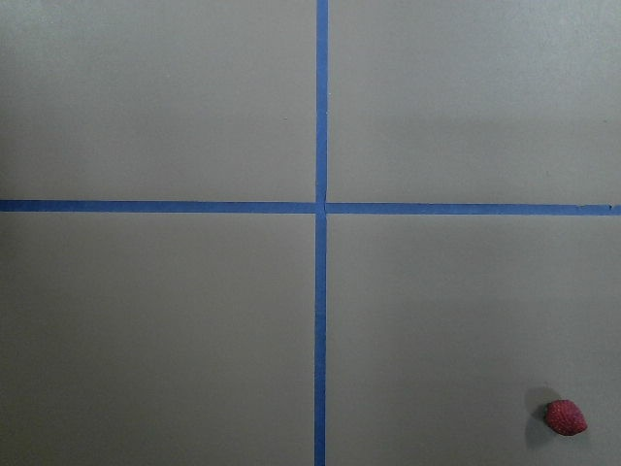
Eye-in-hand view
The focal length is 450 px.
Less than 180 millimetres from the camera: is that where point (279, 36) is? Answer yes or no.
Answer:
no
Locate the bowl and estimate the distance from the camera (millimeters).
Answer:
bowl not found
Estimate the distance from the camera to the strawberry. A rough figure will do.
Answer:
384 millimetres
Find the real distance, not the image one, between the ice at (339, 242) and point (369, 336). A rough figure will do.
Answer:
can't see any ice
